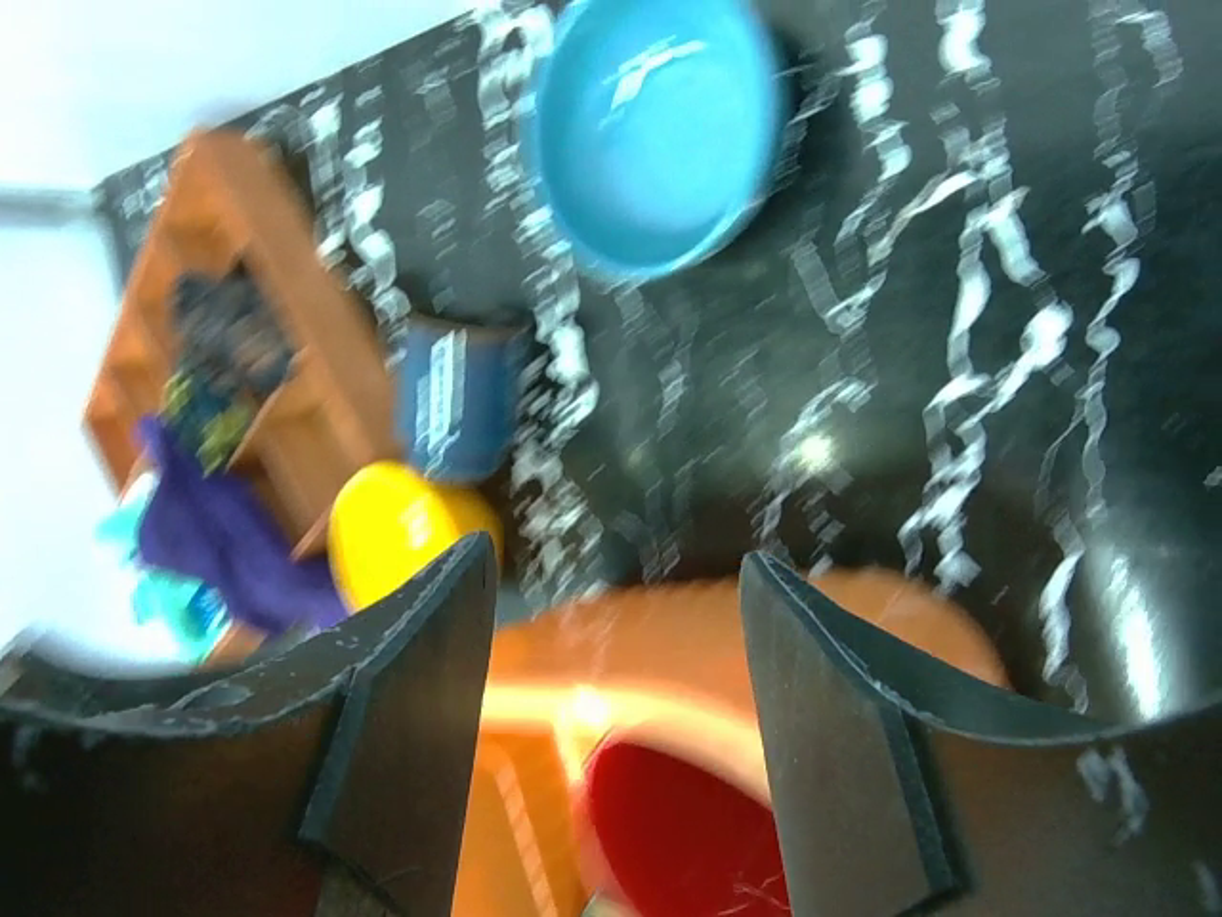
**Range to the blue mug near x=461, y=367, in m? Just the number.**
0.36

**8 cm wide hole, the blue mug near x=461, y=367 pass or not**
yes

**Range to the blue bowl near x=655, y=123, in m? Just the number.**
0.32

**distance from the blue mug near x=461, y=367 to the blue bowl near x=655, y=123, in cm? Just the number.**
14

